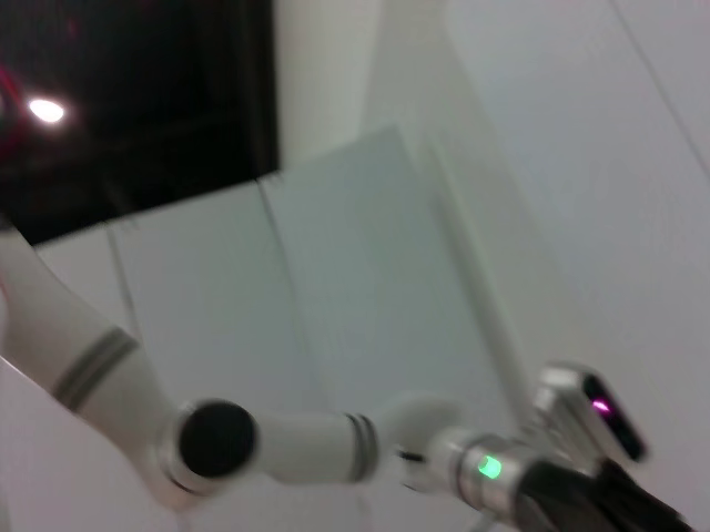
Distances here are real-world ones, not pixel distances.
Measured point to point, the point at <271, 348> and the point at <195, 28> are 2.80 m apart.
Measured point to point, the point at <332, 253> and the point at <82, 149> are 3.58 m apart.
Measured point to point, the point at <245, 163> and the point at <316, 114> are 1.98 m apart.
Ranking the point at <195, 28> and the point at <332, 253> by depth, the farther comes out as the point at <195, 28>.
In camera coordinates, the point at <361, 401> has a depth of 1.48 m.
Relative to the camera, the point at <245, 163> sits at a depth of 4.35 m.
